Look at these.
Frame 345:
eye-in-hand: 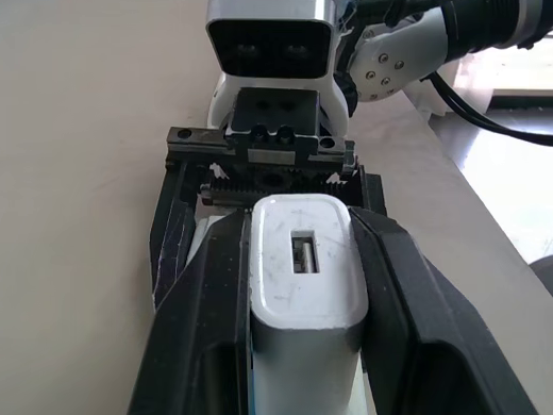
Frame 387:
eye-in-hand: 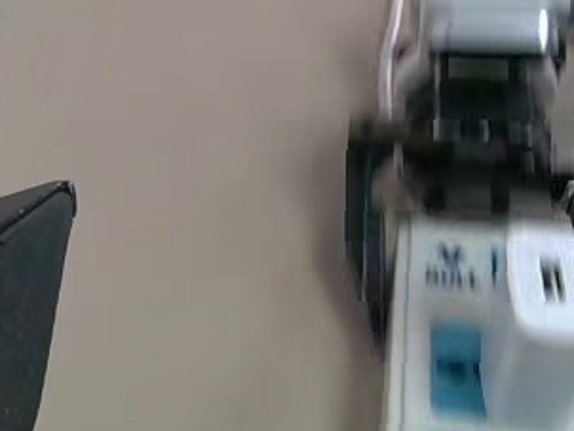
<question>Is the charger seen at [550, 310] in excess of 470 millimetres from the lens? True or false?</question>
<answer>False.</answer>
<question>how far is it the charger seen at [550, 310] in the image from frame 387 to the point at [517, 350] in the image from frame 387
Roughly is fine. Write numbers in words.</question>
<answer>Fourteen millimetres.</answer>
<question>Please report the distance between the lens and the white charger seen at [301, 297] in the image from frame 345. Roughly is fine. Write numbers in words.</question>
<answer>Seventy-eight millimetres.</answer>
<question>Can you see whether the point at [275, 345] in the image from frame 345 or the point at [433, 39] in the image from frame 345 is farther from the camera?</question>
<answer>The point at [433, 39] in the image from frame 345.</answer>
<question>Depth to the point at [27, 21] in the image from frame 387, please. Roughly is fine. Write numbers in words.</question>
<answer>Four hundred forty-five millimetres.</answer>
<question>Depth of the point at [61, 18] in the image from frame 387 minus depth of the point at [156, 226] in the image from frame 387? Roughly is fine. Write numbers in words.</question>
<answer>One hundred twenty-nine millimetres.</answer>
